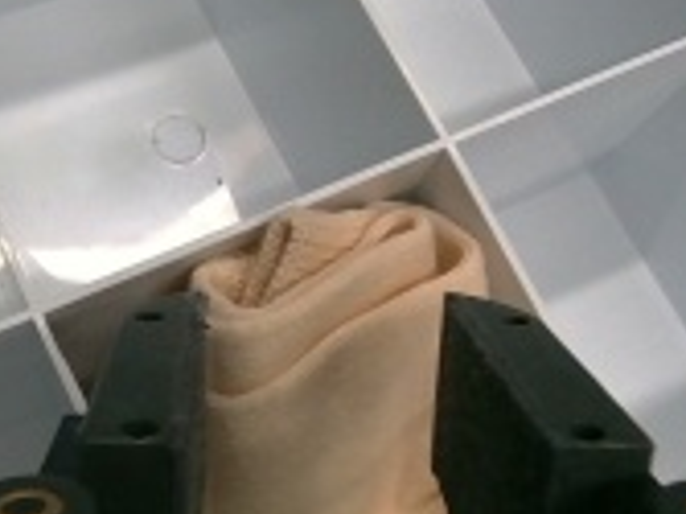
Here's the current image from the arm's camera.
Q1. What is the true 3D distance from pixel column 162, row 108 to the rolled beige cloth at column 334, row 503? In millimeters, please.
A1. around 96 mm

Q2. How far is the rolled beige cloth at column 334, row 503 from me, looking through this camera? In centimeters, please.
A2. around 11.7 cm

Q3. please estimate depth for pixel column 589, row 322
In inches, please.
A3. around 7.4 in

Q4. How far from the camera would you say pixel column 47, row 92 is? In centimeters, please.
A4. around 17.5 cm

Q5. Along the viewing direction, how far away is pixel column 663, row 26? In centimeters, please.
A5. around 17.0 cm

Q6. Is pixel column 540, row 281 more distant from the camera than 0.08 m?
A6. yes

